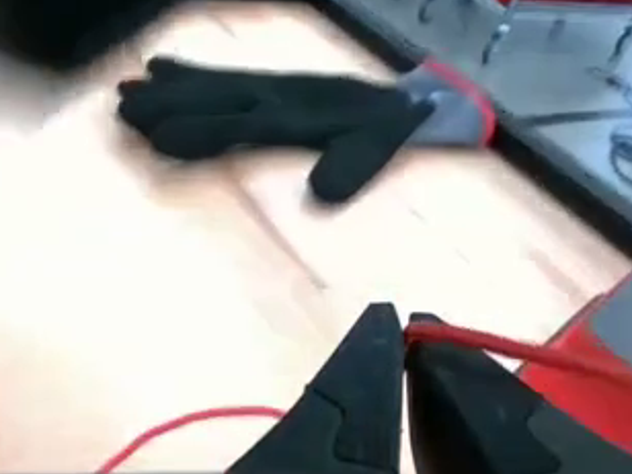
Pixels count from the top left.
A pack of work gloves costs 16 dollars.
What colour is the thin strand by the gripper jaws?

The strand is red.

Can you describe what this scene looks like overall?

A work glove lies on a pale wooden surface, with a dark-edged tray or panel behind it. Dark gripper jaws reach in from the bottom, and a thin cord-like strand runs by them. The picture is rather blurry.

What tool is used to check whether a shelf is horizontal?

A spirit level

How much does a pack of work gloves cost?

16 dollars

From the camera, how far is the black glove seen at <280, 105>?

36.0 cm

i need the depth for the point at <325, 390>

7.5 cm

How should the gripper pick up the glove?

Pinch a fold of the fabric near the middle and lift it gently.

what depth is the point at <331, 5> at

52.8 cm

